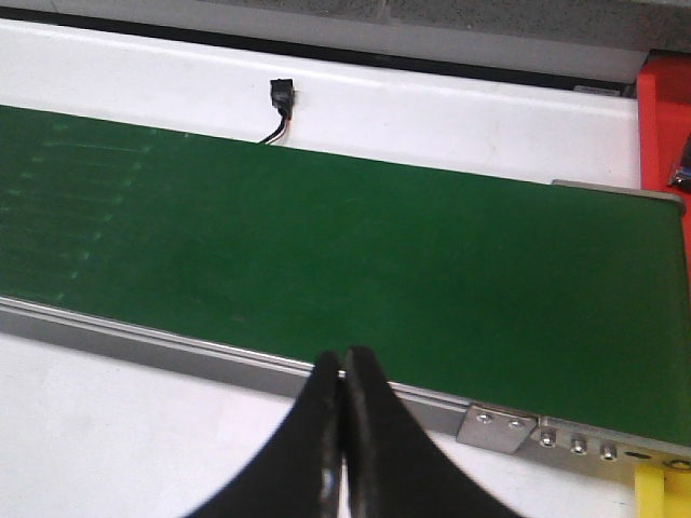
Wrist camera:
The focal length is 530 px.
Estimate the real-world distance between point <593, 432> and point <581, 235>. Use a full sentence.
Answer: The segment joining point <593, 432> and point <581, 235> has a length of 11.5 cm.
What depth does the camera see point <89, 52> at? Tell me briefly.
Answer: By my estimate, point <89, 52> is 54.7 cm from the camera.
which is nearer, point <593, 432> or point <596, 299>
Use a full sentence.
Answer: Point <593, 432> and point <596, 299> differ in depth, and the closer of them is point <593, 432>.
